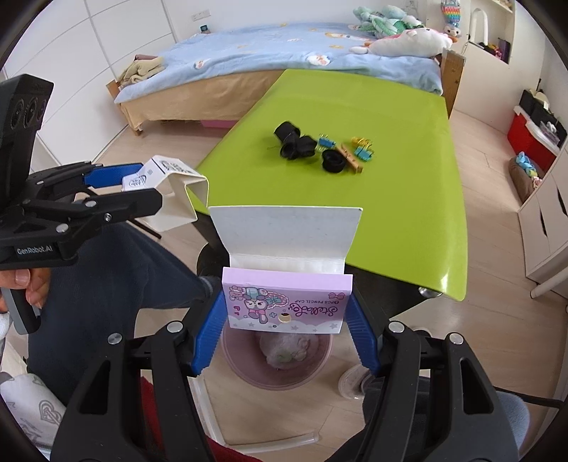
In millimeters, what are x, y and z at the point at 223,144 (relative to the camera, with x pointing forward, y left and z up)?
(377, 113, 160)

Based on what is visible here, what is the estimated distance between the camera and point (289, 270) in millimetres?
106

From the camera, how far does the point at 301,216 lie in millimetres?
89

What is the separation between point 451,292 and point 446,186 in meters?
0.172

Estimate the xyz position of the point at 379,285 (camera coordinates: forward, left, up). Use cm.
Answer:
(24.3, -11.7, -6.7)

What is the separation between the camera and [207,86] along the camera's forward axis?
74.8 centimetres

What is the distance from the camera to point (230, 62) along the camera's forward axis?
64.5cm

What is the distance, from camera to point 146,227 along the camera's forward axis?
71.1cm

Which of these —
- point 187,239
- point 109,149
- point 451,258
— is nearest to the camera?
point 451,258

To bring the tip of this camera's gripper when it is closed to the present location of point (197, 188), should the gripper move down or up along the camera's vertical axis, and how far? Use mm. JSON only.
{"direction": "up", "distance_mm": 66}

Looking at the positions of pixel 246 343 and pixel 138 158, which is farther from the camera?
pixel 138 158

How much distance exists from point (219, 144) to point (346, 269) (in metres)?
0.317

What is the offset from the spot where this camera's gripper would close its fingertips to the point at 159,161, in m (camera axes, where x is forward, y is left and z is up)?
(0.020, 0.101, 0.092)

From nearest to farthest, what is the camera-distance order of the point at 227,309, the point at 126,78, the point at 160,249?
the point at 227,309 → the point at 160,249 → the point at 126,78

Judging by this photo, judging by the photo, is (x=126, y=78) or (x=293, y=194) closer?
(x=293, y=194)

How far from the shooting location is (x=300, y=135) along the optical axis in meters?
0.359

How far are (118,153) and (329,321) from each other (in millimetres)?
1883

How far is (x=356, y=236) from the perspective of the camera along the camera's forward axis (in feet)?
0.810

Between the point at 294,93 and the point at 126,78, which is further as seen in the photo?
the point at 126,78

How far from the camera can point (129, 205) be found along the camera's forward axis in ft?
0.347

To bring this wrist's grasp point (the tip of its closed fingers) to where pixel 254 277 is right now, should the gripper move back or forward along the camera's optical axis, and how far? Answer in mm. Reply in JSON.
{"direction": "back", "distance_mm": 28}

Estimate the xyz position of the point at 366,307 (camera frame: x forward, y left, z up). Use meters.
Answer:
(0.088, -0.037, -0.034)

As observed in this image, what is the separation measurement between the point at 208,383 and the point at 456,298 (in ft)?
2.038

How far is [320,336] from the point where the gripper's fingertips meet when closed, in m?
0.412

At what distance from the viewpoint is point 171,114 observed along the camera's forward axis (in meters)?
0.984

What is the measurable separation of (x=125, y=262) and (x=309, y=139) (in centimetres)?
31.1

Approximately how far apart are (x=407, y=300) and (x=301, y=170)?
23.9 centimetres
